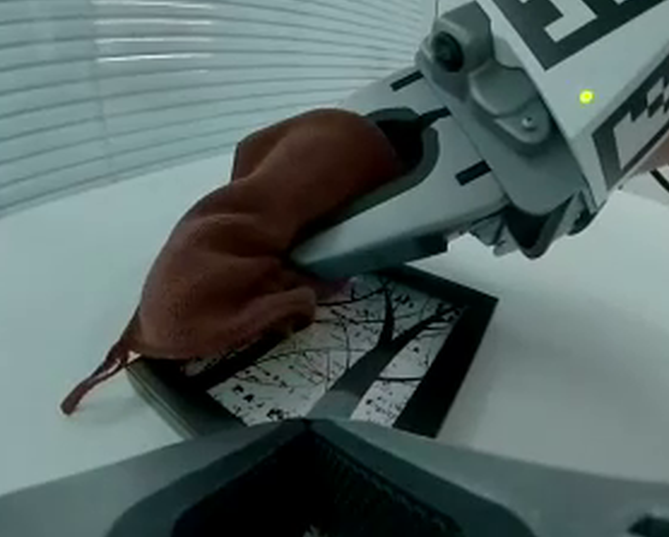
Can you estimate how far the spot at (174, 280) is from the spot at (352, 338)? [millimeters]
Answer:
93 millimeters
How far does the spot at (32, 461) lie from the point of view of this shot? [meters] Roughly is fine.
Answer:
0.11 meters
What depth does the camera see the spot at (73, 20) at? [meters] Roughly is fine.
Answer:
0.29 meters
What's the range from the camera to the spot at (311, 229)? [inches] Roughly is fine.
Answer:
7 inches
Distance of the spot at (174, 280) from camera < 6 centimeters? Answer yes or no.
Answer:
no
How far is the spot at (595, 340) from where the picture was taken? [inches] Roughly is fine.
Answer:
9 inches
